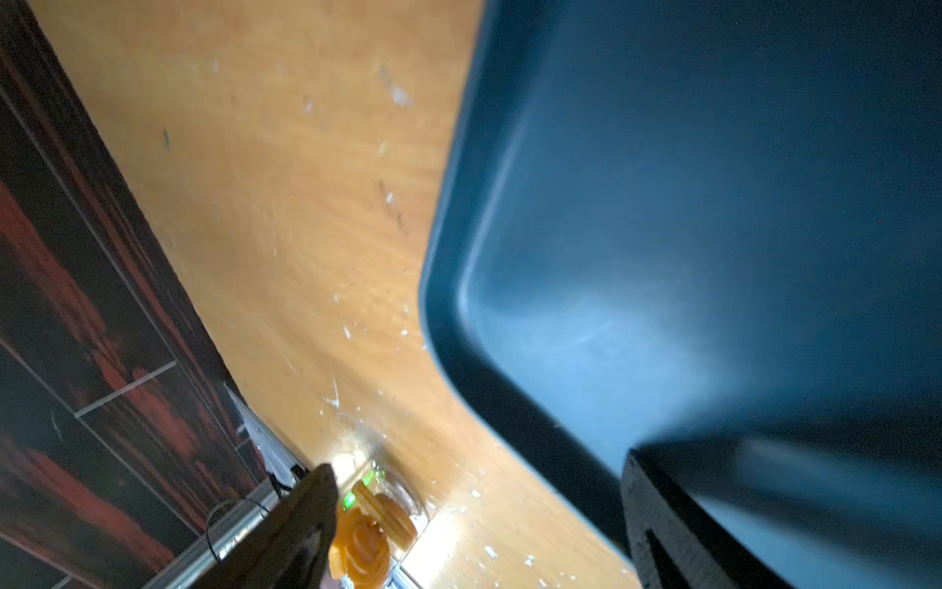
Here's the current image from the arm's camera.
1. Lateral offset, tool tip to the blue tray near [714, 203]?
4.1 centimetres to the right
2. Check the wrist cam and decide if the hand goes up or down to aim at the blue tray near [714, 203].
up
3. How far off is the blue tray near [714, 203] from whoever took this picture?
5.7 centimetres
